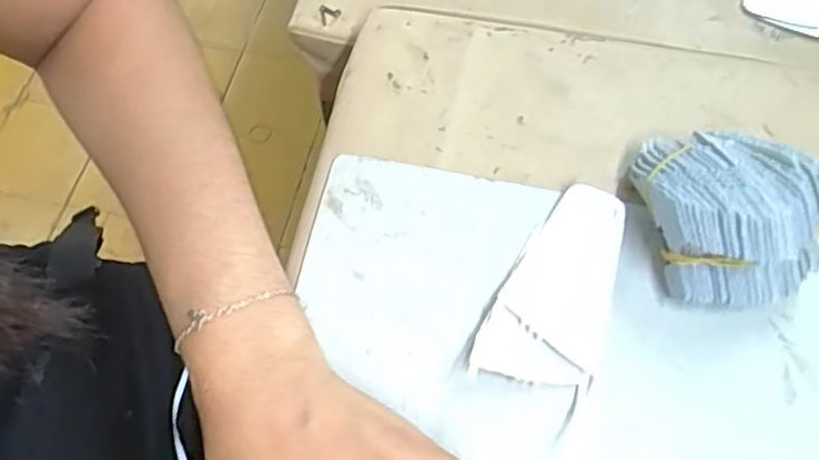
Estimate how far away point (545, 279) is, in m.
0.327
